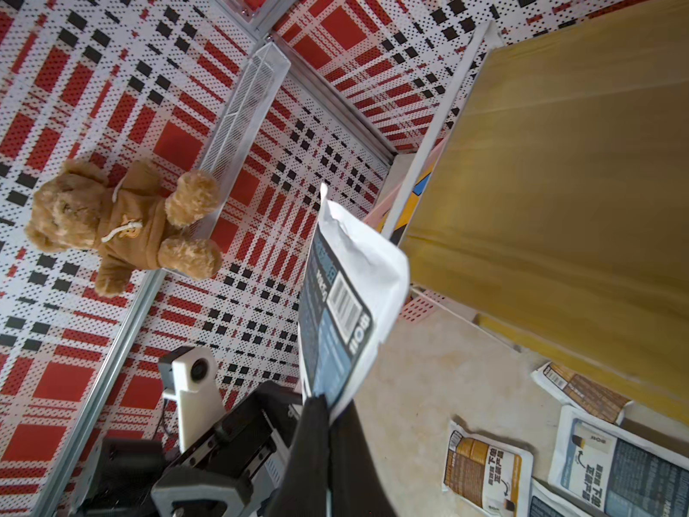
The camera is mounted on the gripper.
- Can you tell me which is farther away, the spot at x=308, y=357 or the spot at x=258, y=445?
- The spot at x=258, y=445.
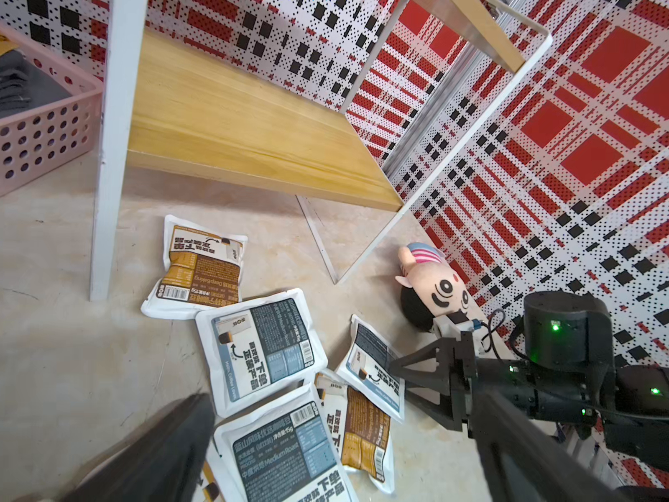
- Can you tell me which is farther away, the spot at x=631, y=25 or the spot at x=387, y=341?
- The spot at x=631, y=25.
